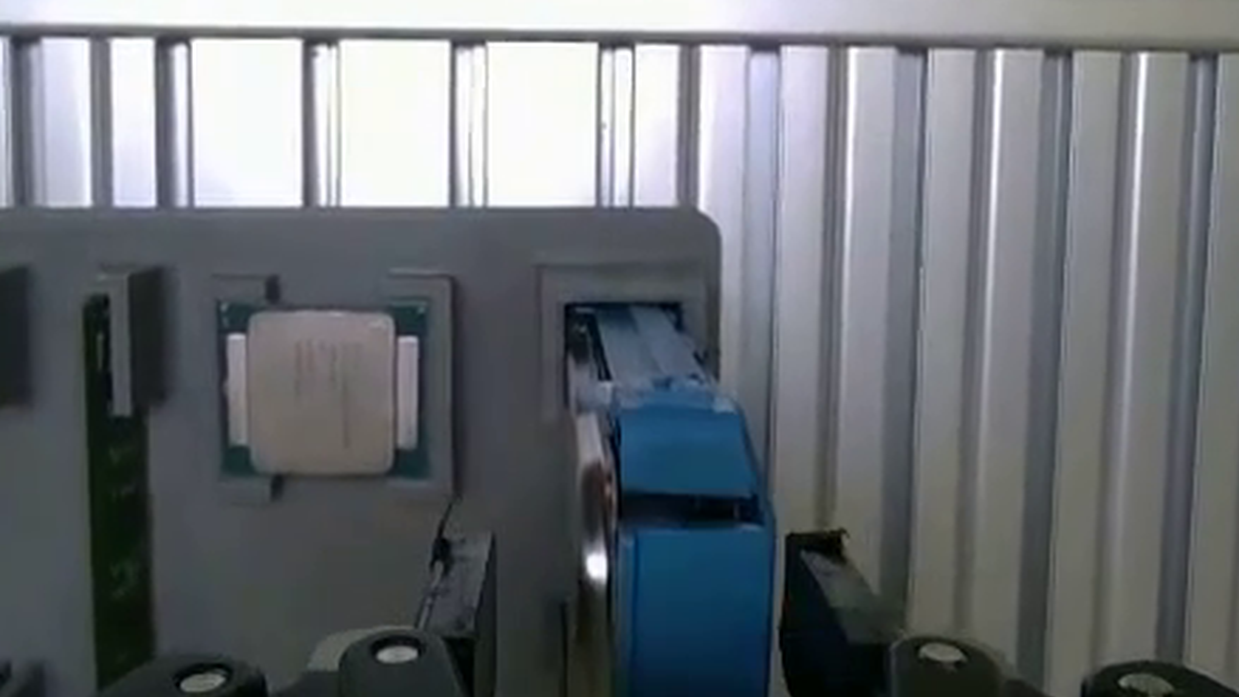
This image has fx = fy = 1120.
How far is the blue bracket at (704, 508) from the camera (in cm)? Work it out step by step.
Physical size: about 2.1 cm
Edge pixels: (618, 518), (770, 502)
Size in pixels = sqrt((770 - 618)^2 + (518 - 502)^2) = 153 px
Distance = focal length * physical size / size in pixels = 1120 * 2.1 / 153 = 15.4 cm
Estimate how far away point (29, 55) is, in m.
0.297
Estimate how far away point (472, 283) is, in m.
0.293
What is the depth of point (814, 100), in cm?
30.1
